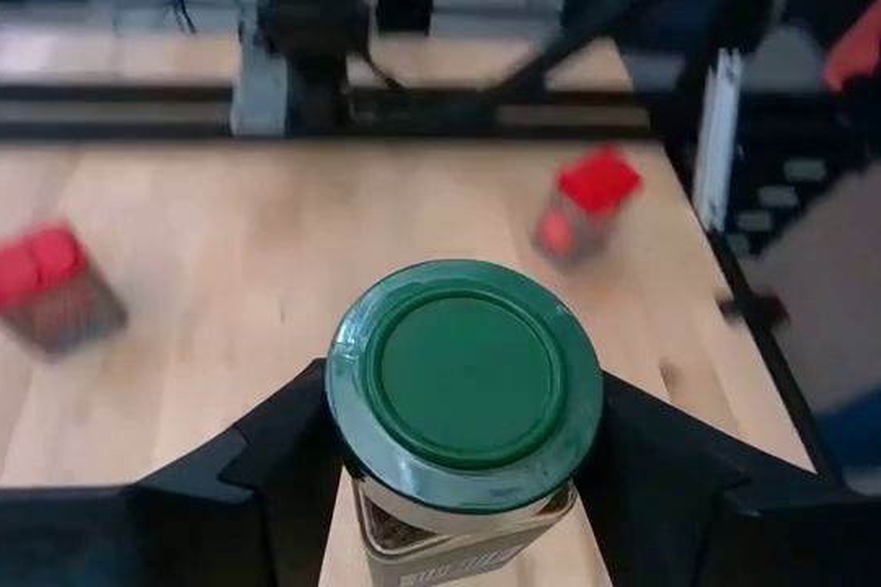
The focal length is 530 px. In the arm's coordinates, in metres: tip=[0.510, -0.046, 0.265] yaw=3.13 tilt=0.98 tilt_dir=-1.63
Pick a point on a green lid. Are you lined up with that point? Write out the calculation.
Green lid: pixel (469, 397)
Where the gripper would land if it went straight down: (451, 390)
Error right in the picture ~ -0.002 m
Error up in the picture ~ -0.013 m
Picture right, in the arm's axes = (cos(yaw), sin(yaw)) = (cos(3.13), sin(3.13)) = (-1.000, 0.012)
Picture up, in the arm's axes = (-sin(yaw), cos(yaw)) = (-0.012, -1.000)
Move = error right * picture right + error up * picture up = -0.002 * (-1.000, 0.012) + (-0.013) * (-0.012, -1.000) = (0.002, 0.013) m
Goal = tip + move = (0.510, -0.046) + (0.002, 0.013) = (0.512, -0.033) m
Length of the move = sqrt(0.002**2 + 0.013**2) = 0.013 m
Lined up (within 0.02 m)? 0.013 < 0.02, so yes
